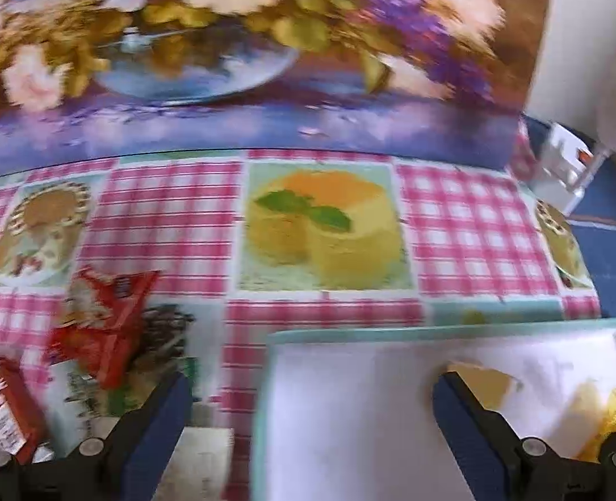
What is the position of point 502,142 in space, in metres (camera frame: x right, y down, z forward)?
(0.174, -0.101, 0.269)

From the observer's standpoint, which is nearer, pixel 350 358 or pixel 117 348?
pixel 117 348

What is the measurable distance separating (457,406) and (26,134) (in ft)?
1.331

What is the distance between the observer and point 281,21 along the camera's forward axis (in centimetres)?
21.4

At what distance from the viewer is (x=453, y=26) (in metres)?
0.208

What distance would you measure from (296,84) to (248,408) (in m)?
0.228

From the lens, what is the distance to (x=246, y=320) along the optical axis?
0.673ft

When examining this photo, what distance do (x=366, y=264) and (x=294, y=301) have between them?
5.4cm

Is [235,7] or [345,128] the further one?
[345,128]

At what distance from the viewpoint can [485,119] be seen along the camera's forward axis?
0.258 meters

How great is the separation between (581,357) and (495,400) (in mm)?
115

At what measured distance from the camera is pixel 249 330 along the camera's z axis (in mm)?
202

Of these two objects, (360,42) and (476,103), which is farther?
(476,103)

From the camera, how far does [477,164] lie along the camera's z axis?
11.29 inches

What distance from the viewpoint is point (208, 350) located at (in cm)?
19.4

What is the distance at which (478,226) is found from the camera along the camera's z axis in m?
0.252

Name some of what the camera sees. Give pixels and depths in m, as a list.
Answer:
- checked tablecloth (163, 209): 0.250 m

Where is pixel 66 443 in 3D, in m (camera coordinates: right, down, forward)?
(-0.153, 0.116, 0.153)
